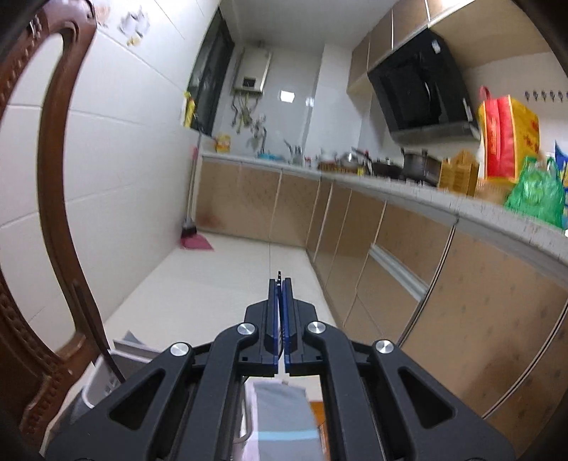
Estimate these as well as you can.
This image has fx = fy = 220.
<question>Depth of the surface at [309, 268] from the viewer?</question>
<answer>1.78 meters.</answer>
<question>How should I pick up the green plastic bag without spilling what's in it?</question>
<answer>Gather it by the top and support it from below as you lift, since the thin plastic could tear.</answer>
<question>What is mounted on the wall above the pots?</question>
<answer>A black range hood</answer>
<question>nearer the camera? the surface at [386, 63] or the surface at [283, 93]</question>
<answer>The surface at [386, 63].</answer>
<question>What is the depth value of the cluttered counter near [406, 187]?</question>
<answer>0.67 meters.</answer>
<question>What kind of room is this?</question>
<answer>A kitchen</answer>
